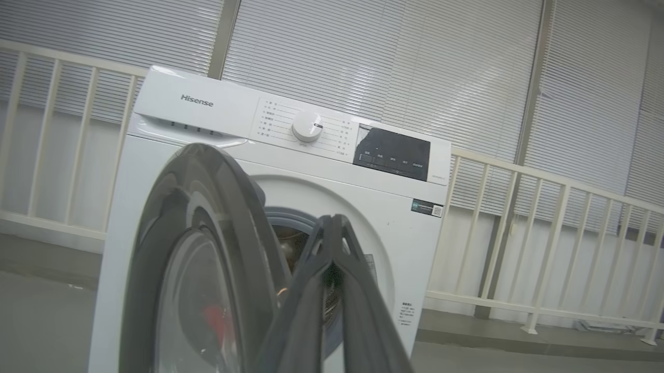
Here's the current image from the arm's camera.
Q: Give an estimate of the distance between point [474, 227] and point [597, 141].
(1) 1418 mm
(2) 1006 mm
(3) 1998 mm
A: 2
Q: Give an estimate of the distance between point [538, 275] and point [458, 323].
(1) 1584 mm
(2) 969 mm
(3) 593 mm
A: 3
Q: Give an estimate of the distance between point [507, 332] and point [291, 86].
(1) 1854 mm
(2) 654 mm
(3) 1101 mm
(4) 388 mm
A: 1
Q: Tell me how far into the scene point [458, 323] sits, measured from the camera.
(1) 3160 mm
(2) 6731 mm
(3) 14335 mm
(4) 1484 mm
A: 4
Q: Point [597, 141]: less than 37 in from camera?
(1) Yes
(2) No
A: 2
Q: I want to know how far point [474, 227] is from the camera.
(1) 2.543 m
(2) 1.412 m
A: 2
